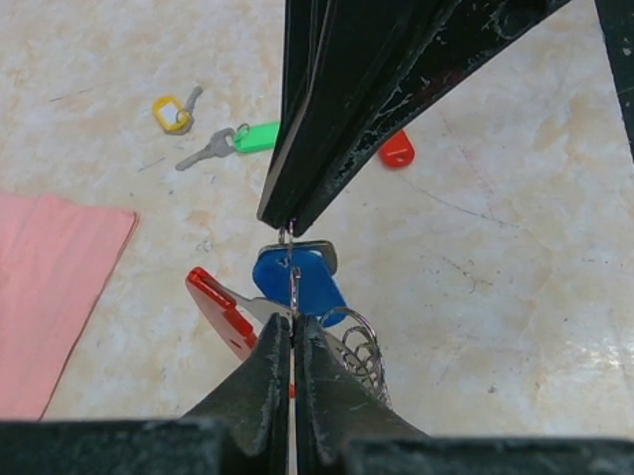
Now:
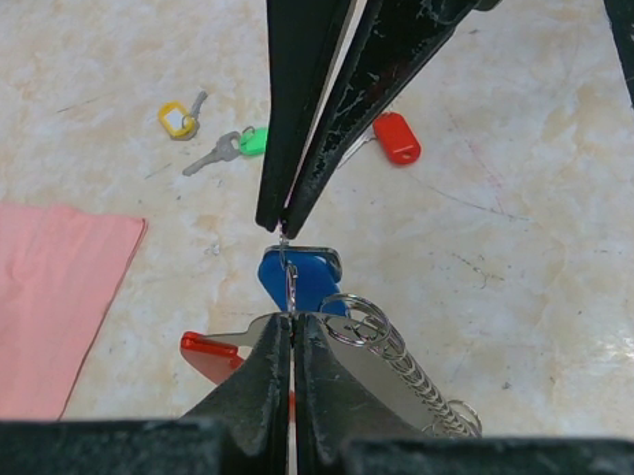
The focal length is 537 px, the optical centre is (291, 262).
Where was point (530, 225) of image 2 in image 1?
[520, 231]
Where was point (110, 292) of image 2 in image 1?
[99, 284]
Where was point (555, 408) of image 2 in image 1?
[539, 413]
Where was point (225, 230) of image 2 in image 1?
[216, 226]
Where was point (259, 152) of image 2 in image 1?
[255, 150]
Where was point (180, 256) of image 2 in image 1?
[170, 251]
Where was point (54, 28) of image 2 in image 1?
[48, 15]
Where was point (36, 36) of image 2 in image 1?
[29, 23]
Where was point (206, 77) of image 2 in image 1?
[201, 72]
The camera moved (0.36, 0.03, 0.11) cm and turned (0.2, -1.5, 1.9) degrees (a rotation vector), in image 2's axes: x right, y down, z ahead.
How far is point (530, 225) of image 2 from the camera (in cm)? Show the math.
Match in image 1: (520, 231)
Lens distortion: small
Corrected for the turn = (520, 231) rotated by (-0.2, 1.5, -1.9) degrees = (536, 225)
Parallax in x = 536 - 530 = 6 px, too small to triangulate
Estimated depth ~ 30.1 cm
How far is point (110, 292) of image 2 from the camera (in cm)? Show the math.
Match in image 1: (99, 284)
Lens distortion: small
Corrected for the turn = (99, 284) rotated by (-0.2, 1.5, -1.9) degrees = (116, 292)
Parallax in x = 116 - 110 = 6 px, too small to triangulate
Estimated depth ~ 37.8 cm
